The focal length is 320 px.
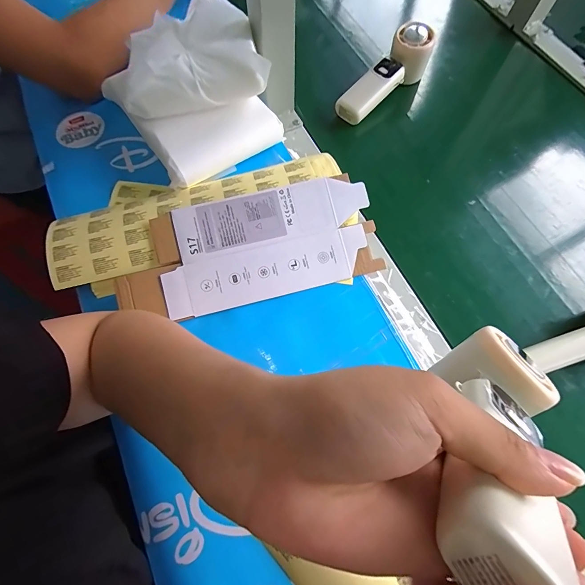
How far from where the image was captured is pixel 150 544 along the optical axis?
0.910ft

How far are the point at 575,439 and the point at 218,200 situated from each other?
43.1 cm

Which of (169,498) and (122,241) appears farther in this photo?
(122,241)

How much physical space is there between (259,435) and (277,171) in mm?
328

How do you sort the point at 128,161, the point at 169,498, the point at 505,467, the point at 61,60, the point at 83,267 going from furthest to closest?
the point at 61,60 → the point at 128,161 → the point at 83,267 → the point at 169,498 → the point at 505,467

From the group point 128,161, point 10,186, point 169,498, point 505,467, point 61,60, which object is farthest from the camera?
point 10,186

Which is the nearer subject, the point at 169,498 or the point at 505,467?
the point at 505,467

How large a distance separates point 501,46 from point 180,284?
0.67 meters

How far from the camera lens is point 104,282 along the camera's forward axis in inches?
13.66

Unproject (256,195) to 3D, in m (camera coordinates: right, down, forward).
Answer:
(-0.040, -0.107, 0.353)

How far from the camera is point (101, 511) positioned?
256mm

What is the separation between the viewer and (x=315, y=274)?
1.146 ft

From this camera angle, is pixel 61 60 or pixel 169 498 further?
pixel 61 60

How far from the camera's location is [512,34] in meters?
0.54

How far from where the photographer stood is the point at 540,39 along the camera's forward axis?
514 mm

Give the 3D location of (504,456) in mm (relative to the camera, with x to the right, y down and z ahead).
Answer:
(68, 53, 104)

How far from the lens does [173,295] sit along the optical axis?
1.097 ft

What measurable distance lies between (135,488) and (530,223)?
0.52 m

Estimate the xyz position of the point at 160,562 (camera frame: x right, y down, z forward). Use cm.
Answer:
(-11.2, 22.7, 27.0)

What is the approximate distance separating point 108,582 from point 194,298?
23.0cm

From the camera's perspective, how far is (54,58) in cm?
53.8

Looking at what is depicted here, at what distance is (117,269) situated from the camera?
0.34 m

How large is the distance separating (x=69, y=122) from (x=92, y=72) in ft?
0.86
